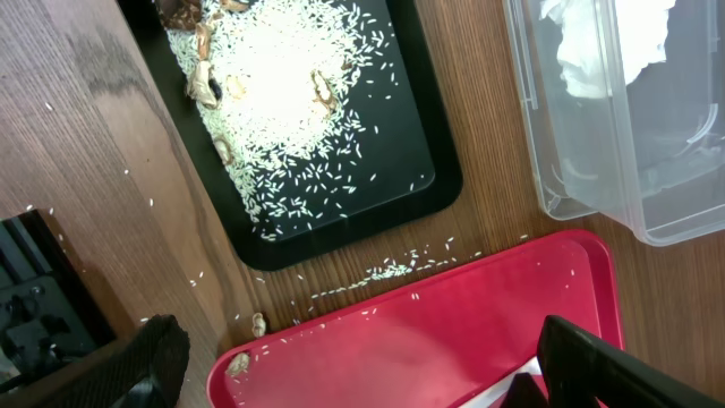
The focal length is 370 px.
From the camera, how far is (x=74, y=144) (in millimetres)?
290

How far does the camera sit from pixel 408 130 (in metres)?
0.314

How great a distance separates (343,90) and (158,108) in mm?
148

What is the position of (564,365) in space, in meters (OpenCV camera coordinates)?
(0.046, 0.037, 0.083)

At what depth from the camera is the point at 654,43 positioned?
0.290m

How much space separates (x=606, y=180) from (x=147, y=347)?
30.1 cm

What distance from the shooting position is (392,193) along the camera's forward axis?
32.6cm

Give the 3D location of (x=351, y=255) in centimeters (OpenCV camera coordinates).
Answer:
(-1.1, 4.7, 34.0)

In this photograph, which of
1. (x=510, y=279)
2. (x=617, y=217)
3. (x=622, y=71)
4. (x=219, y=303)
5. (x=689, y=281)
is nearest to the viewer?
(x=622, y=71)

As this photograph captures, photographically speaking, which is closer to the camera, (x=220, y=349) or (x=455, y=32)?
(x=455, y=32)

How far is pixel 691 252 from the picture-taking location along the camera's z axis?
0.382 metres

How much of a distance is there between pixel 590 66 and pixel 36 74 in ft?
1.343

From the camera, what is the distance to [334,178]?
31.7 cm

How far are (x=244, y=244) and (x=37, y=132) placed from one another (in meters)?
0.181

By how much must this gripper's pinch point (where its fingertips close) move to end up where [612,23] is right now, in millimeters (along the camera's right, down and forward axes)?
(145, -139, 115)

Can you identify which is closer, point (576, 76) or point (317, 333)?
point (576, 76)

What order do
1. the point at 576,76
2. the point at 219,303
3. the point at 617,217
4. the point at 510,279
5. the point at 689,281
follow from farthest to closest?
the point at 689,281 > the point at 510,279 > the point at 219,303 > the point at 576,76 > the point at 617,217

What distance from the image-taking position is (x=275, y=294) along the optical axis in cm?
34.1

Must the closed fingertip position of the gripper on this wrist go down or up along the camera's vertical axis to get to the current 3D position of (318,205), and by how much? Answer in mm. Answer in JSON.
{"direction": "up", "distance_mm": 33}

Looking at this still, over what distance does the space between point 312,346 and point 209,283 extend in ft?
0.376

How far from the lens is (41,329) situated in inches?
11.99

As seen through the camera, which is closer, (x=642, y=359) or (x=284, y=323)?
(x=284, y=323)

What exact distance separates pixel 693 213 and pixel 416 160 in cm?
20.6

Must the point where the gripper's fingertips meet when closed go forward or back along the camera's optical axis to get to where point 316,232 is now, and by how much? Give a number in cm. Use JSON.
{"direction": "forward", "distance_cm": 22.9}

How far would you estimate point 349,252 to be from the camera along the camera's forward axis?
0.338 meters

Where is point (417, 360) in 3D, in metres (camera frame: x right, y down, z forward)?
(0.055, 0.160, 0.376)

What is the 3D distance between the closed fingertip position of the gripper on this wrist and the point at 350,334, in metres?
0.281
